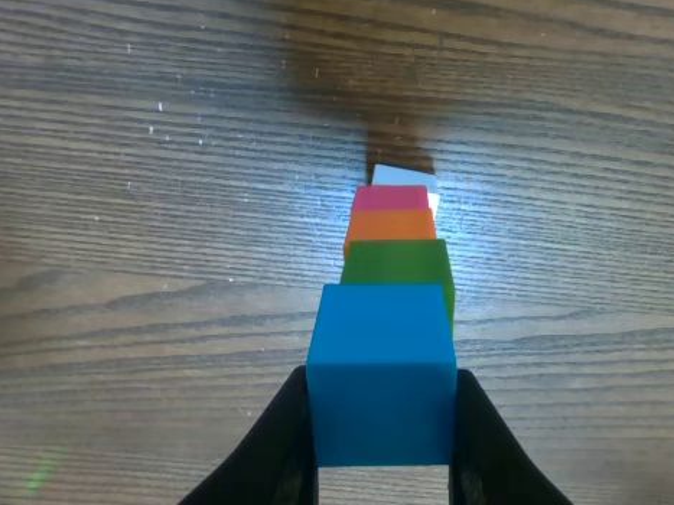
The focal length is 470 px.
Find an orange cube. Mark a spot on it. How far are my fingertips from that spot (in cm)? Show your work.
Where the fingertips would meet: at (390, 395), depth ≈ 9.9 cm
Orange cube: at (401, 224), depth ≈ 13.5 cm
Forward = object depth - fingertip depth = 13.5 - 9.9 = 3.6 cm
Right of the fingertips ≈ 0.3 cm
Down from the fingertips ≈ -3.8 cm
Distance = sqrt(forward^2 + right^2 + down^2) = sqrt(3.6^2 + 0.3^2 + (-3.8)^2) = 5.2 cm
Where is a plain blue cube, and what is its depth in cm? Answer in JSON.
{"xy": [383, 352], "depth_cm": 8.2}
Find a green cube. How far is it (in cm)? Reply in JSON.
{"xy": [388, 260], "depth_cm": 11.4}
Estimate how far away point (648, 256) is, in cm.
21.5
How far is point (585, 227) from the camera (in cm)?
21.0
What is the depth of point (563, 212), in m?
0.207
